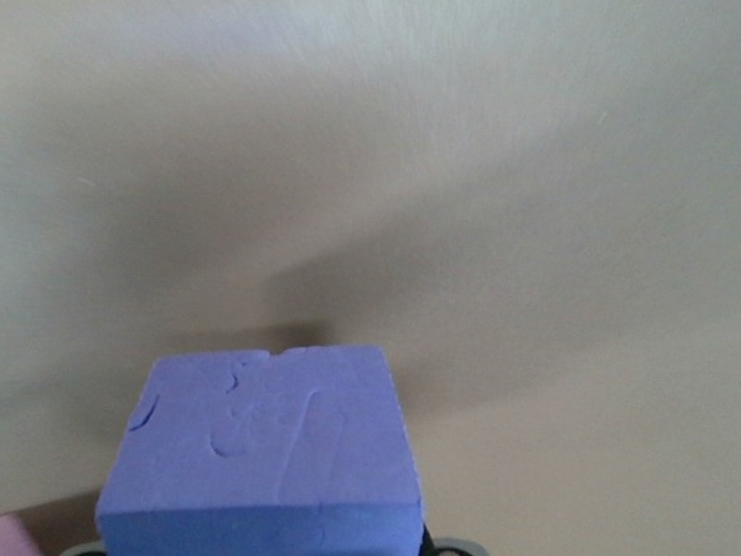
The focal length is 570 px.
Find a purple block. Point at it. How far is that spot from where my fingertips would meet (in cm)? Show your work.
Where the fingertips would meet: pixel (281, 502), depth ≈ 16.4 cm
Purple block: pixel (261, 506), depth ≈ 10.4 cm
Forward = object depth - fingertip depth = 10.4 - 16.4 = -6.0 cm
Right of the fingertips ≈ 0.0 cm
Down from the fingertips ≈ -2.1 cm
Straight-line distance = √(forward² + right² + down²) = √((-6.0)² + 0.0² + (-2.1)²) = 6.4 cm
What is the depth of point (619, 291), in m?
0.201
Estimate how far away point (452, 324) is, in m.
0.202
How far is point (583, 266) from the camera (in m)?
0.197
